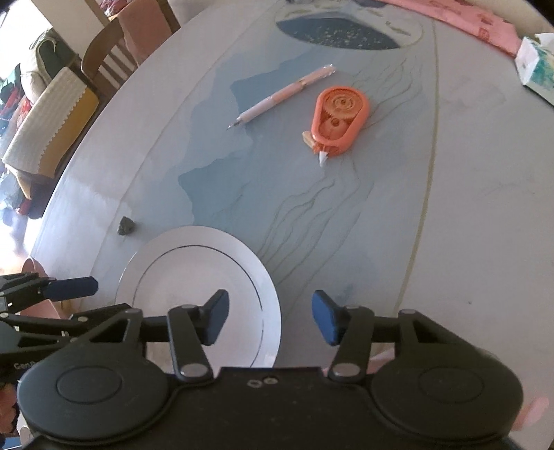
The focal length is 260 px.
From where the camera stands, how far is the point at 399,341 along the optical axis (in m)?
0.069

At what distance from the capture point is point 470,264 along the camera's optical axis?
16.5 cm

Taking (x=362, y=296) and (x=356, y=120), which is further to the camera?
(x=356, y=120)

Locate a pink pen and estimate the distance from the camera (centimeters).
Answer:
(280,97), 24.0 centimeters

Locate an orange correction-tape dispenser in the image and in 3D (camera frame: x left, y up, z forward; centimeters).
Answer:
(339, 118), at (-6.1, 10.7, 21.1)

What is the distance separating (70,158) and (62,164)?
77mm

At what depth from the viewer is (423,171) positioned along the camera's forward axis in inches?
7.70

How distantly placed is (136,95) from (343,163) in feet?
1.085

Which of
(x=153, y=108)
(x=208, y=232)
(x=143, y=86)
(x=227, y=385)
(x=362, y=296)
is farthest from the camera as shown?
(x=143, y=86)

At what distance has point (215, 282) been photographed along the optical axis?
19.7 cm

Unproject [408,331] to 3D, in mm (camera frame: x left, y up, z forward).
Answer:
(-45, -31, 72)

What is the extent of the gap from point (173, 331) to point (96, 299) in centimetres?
22.4

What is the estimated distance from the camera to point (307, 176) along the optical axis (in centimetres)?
21.6

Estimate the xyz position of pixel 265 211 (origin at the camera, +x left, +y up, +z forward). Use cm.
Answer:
(0.6, 2.1, 21.5)

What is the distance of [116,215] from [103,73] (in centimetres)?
63.4

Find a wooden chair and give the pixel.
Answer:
(114, 52)

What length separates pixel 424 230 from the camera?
182mm

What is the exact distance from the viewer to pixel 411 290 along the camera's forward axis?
0.173 metres

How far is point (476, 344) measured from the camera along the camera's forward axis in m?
0.146

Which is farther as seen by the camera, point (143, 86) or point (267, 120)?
point (143, 86)
